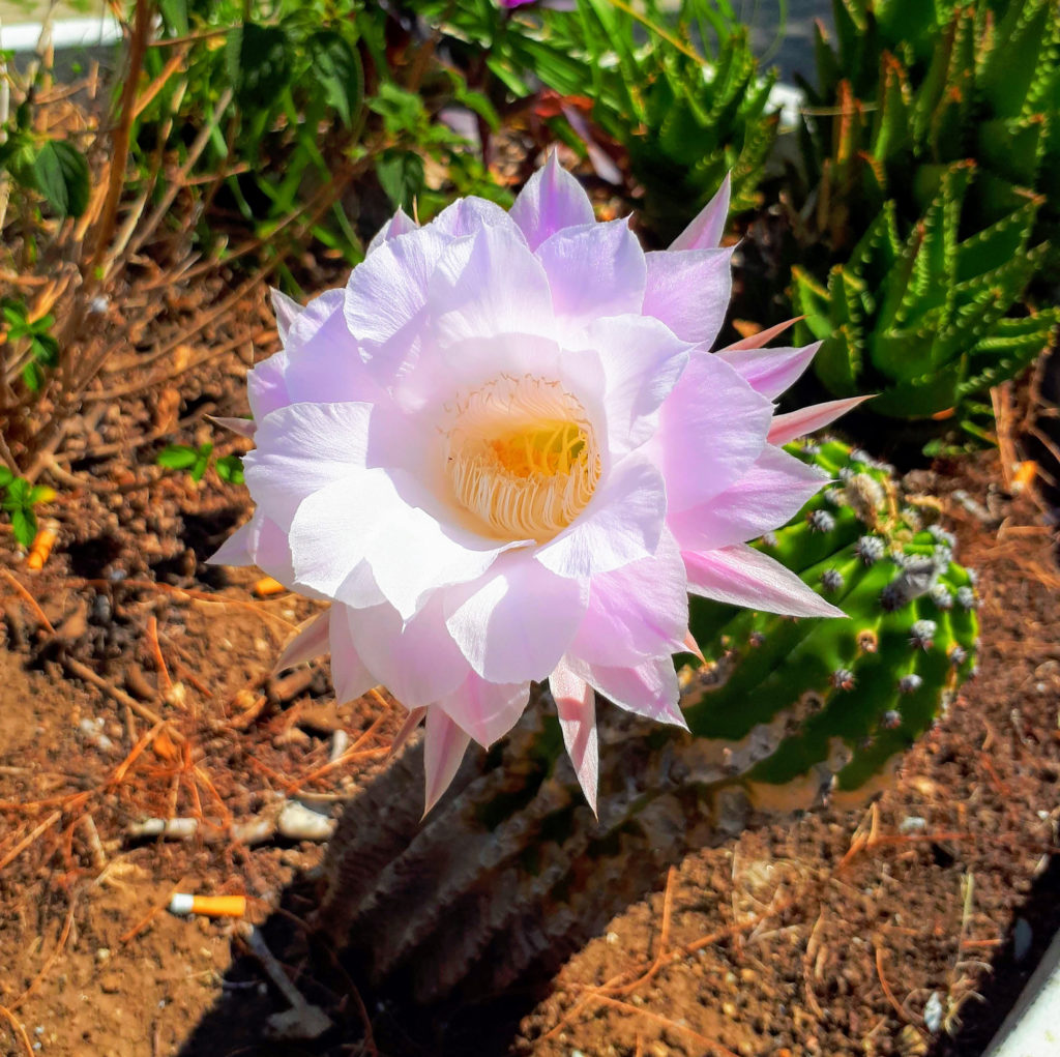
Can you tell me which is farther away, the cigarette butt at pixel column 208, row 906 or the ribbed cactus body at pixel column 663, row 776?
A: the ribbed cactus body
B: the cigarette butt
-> B
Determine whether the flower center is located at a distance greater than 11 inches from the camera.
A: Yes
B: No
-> A
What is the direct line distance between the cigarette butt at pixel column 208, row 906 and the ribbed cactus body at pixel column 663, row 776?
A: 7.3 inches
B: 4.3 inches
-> A
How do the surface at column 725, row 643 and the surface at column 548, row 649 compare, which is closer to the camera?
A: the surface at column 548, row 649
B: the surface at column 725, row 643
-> A
